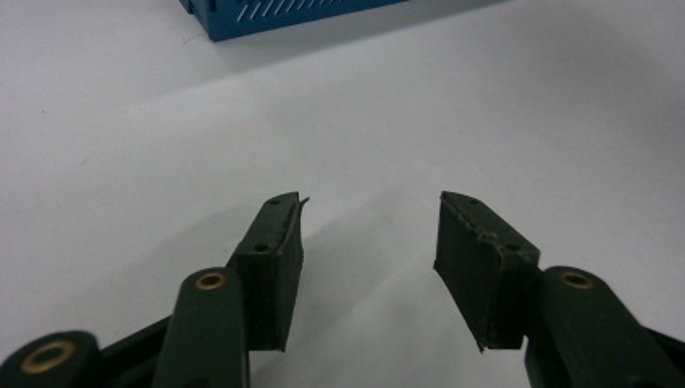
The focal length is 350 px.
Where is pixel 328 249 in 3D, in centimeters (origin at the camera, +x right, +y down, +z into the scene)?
(-0.5, 2.0, 12.5)

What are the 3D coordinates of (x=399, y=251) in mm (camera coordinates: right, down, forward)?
(21, 21, 131)

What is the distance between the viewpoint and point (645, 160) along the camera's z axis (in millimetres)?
193

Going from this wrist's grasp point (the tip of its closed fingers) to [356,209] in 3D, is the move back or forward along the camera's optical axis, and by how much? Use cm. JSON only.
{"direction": "forward", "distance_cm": 2.3}

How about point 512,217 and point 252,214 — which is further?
point 512,217

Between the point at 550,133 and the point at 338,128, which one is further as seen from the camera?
the point at 550,133

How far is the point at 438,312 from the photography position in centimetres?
12.3

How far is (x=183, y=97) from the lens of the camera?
144mm

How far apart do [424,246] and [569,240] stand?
0.230ft

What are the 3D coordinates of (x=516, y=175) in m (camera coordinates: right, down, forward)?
(0.082, -0.009, 0.165)

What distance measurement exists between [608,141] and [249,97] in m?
0.19

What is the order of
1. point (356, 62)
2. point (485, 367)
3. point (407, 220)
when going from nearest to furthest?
point (485, 367) < point (407, 220) < point (356, 62)

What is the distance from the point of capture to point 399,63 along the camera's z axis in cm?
18.6

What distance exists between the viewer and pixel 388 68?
0.597 ft

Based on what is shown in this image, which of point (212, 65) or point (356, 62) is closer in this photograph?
point (212, 65)

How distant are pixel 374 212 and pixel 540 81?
148 millimetres

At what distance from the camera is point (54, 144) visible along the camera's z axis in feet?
0.40

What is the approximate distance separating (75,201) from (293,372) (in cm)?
9.0

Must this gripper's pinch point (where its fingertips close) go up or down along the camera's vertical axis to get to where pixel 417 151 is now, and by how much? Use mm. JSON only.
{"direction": "up", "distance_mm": 27}

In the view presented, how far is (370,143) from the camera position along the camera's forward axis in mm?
154

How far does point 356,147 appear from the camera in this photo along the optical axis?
15.1cm

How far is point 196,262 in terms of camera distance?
113mm

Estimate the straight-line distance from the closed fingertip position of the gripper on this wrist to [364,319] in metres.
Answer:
0.03

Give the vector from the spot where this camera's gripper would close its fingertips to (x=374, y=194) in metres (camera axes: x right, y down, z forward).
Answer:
(0.003, -0.007, 0.028)

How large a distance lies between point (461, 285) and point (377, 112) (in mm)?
100

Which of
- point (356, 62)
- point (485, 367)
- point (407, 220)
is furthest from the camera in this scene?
point (356, 62)
